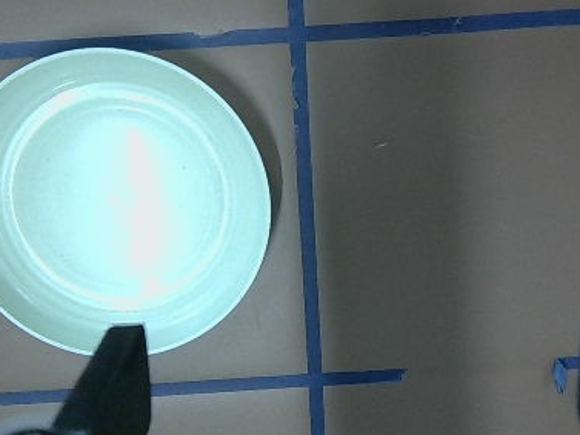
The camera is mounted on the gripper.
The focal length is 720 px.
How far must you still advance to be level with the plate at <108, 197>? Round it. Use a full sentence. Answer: Moving straight along its axis, the tool tip reaches the level of the plate at <108, 197> after 30 cm.
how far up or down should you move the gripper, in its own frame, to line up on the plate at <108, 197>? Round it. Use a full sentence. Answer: The gripper's vertical error to the plate at <108, 197>, expressed in its own frame, is 4 cm down.
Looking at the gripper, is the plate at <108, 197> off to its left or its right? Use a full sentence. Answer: From the hand's current position, the plate at <108, 197> is to the left.
